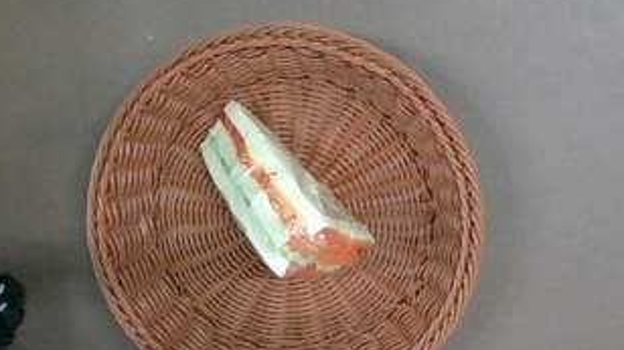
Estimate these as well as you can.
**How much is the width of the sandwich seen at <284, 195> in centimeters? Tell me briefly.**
Just about 6.0 centimeters.

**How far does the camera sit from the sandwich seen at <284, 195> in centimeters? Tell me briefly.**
Its depth is about 52.8 centimeters.

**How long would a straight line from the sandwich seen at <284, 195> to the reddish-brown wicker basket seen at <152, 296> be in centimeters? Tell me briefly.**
Straight line: 15.5 centimeters.

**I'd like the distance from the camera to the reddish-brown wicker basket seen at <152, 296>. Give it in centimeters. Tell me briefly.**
I'd estimate 60.2 centimeters.

